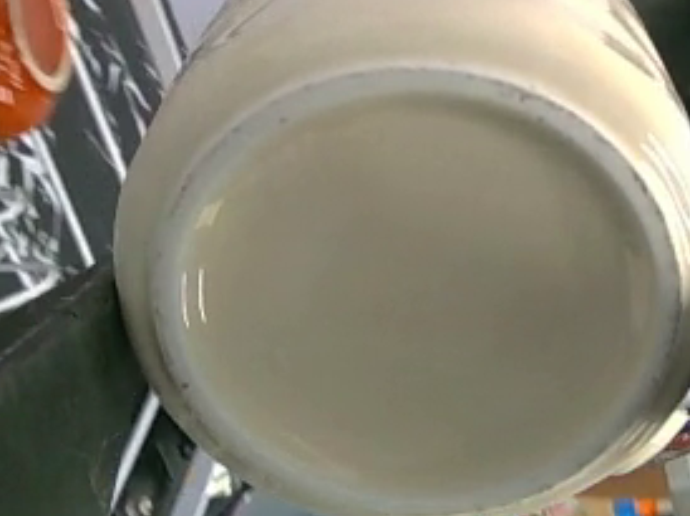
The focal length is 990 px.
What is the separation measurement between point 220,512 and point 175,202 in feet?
1.760

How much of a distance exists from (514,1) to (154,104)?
56.1 centimetres

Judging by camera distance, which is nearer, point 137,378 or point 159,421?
point 137,378

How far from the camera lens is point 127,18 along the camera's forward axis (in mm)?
634

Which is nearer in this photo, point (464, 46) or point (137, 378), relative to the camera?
point (464, 46)

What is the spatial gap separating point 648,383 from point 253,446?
5.4cm

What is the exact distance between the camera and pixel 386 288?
0.129 m

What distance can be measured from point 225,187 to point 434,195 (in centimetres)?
2.6

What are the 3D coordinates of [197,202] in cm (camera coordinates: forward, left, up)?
(12.2, 1.8, 0.7)

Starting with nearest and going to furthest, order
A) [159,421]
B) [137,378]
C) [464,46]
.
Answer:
[464,46] < [137,378] < [159,421]

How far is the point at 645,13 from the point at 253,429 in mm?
165

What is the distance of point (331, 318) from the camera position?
0.432ft

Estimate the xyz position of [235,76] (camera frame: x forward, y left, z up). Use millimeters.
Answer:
(118, 13, 22)

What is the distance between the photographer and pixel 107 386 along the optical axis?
13.1 centimetres

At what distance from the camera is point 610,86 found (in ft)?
0.376

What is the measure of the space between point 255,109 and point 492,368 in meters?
0.048

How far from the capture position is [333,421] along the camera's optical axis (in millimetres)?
138

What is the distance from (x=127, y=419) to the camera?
141mm

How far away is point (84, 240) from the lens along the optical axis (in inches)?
21.31

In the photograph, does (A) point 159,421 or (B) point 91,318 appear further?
(A) point 159,421

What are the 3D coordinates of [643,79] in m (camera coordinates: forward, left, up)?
(0.121, -0.038, 0.023)

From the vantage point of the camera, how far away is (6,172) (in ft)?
1.578

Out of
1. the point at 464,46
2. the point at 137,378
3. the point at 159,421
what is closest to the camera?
the point at 464,46
